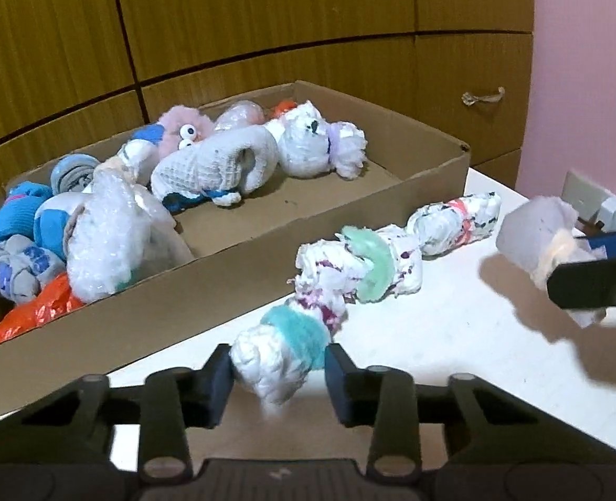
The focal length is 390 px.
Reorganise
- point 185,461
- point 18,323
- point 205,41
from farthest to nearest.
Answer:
point 205,41 → point 18,323 → point 185,461

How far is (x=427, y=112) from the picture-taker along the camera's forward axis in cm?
45.9

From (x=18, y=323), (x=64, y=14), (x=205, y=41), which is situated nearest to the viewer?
(x=18, y=323)

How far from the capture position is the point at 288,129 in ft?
0.834

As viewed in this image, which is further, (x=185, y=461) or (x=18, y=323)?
(x=18, y=323)

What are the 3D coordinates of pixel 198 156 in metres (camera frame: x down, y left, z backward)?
(-0.059, 0.068, -0.235)

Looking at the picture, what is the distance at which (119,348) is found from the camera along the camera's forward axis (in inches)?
5.76

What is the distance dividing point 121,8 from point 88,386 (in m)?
0.285

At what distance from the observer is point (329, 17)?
1.081 ft

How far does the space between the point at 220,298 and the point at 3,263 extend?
0.130m

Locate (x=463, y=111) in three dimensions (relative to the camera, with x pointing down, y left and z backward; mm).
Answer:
(-194, -219, -495)

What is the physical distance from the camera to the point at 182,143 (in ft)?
0.906

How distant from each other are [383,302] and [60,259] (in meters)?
0.174

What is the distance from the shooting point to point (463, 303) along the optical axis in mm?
186

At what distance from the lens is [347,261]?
17.1 cm

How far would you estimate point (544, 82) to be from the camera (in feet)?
1.773

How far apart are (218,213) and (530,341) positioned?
0.637 feet

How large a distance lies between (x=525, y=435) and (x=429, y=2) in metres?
0.455

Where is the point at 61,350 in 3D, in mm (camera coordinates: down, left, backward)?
(39, 96, -128)

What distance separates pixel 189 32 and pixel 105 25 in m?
0.071

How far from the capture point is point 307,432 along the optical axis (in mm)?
145

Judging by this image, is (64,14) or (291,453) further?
(64,14)

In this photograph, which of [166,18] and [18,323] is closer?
[18,323]
